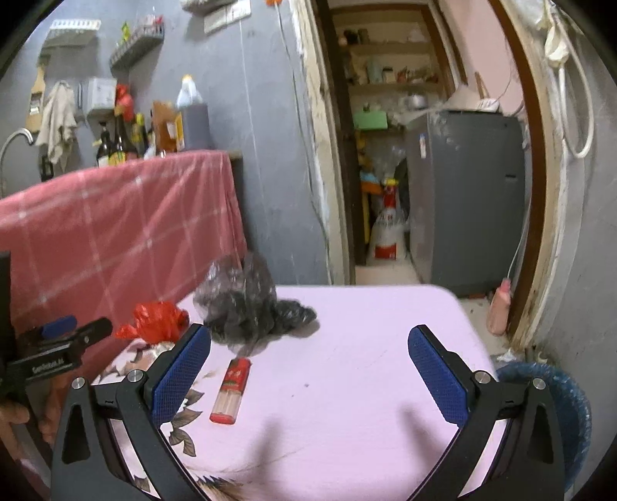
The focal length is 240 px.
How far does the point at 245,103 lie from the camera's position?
532 mm

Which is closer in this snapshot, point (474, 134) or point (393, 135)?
point (474, 134)

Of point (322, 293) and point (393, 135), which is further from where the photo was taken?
point (393, 135)

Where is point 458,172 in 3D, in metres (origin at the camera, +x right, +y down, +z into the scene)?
(0.597, -0.330, 0.748)

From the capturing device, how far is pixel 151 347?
25.7 cm

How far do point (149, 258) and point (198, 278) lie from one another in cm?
13.0

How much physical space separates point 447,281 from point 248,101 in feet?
3.421

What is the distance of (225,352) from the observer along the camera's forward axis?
0.253m

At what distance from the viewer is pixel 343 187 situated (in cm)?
62.6

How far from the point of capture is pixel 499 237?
0.780 meters

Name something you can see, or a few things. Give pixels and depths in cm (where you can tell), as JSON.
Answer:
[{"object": "blue-rimmed trash bin", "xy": [555, 401]}, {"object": "table", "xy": [366, 347], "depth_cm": 23.2}, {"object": "black bag", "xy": [251, 305], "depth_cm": 24.5}, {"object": "red bag", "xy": [156, 320], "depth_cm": 23.0}, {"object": "grey appliance", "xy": [471, 200], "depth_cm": 77.1}]

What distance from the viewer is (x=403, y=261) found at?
4.652 feet

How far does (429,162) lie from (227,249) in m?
0.815

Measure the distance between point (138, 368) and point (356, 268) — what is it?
4.382 feet

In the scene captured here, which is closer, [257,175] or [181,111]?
[181,111]

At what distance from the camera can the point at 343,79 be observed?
115.1 centimetres

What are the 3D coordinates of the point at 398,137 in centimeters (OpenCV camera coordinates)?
(65.9, -84.7, 143.9)

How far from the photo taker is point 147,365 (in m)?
0.225
